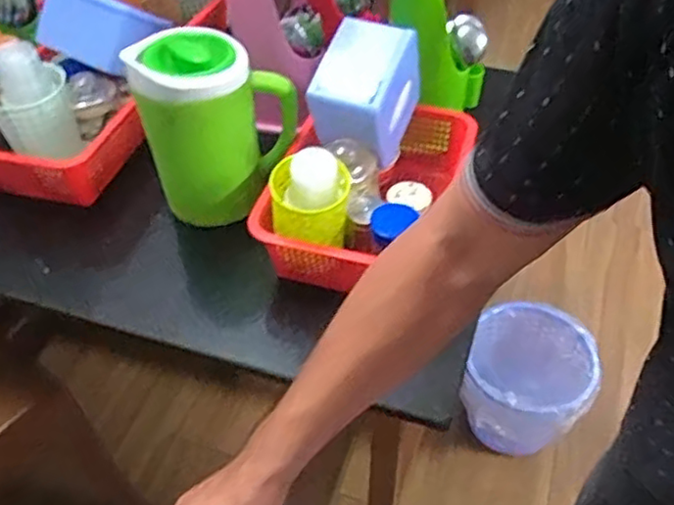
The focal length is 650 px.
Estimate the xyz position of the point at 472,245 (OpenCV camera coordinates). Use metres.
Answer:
(0.093, -0.005, 0.445)

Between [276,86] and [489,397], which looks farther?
[489,397]

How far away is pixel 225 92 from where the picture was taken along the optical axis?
721 millimetres

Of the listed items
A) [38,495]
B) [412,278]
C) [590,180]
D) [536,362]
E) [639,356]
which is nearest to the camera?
[590,180]

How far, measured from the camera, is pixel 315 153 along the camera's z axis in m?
0.670

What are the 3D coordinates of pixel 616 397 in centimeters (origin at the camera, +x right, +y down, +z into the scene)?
(59.5, 30.9, 138.0)

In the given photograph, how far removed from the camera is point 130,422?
4.426 ft

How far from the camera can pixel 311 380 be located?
1.574ft

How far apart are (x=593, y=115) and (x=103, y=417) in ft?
4.086

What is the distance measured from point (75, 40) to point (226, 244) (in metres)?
0.340

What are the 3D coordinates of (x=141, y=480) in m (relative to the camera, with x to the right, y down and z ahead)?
(-0.372, 0.434, 1.253)

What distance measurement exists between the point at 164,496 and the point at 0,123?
30.28 inches

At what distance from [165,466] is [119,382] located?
0.230 metres

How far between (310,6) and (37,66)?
354 mm

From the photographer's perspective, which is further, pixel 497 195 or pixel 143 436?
pixel 143 436

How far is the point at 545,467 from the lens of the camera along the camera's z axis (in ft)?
4.179

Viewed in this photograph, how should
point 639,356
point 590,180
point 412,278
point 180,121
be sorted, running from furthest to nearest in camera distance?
1. point 639,356
2. point 180,121
3. point 412,278
4. point 590,180

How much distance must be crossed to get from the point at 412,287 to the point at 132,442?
1041mm

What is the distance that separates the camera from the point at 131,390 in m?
1.398

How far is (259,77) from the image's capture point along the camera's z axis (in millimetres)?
754

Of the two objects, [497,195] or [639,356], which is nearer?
[497,195]

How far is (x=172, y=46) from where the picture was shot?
2.415ft

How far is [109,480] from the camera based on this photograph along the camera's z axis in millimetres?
1218
